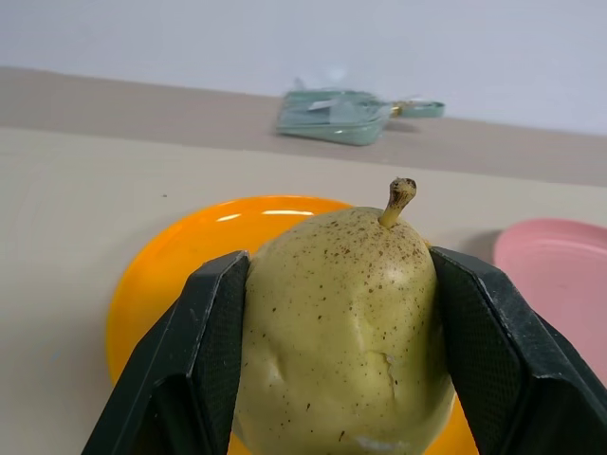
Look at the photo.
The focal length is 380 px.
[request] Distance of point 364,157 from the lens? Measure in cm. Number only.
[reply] 42.2
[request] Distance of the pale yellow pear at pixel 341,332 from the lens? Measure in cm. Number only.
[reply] 7.8
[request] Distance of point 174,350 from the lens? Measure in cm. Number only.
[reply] 6.2
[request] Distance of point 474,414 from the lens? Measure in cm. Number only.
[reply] 7.4
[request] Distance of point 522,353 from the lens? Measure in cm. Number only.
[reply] 6.1
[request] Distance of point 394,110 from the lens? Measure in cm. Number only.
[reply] 47.9
